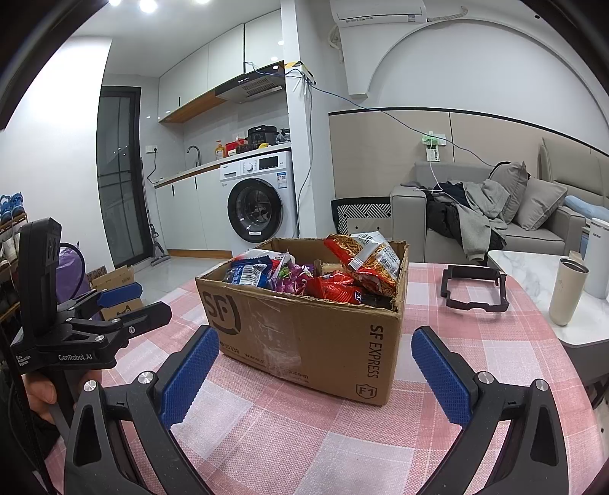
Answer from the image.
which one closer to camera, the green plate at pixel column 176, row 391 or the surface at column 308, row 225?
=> I can't find the green plate in this picture.
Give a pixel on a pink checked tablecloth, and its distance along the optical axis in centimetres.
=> column 289, row 430, 15 cm
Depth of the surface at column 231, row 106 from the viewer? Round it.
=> 192 cm.
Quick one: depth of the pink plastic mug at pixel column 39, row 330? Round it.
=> I can't answer that: there isn't a pink plastic mug in the photo.
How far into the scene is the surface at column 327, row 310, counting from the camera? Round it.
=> The depth is 15 cm.
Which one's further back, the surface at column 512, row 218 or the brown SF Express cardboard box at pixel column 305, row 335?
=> Farther: the surface at column 512, row 218
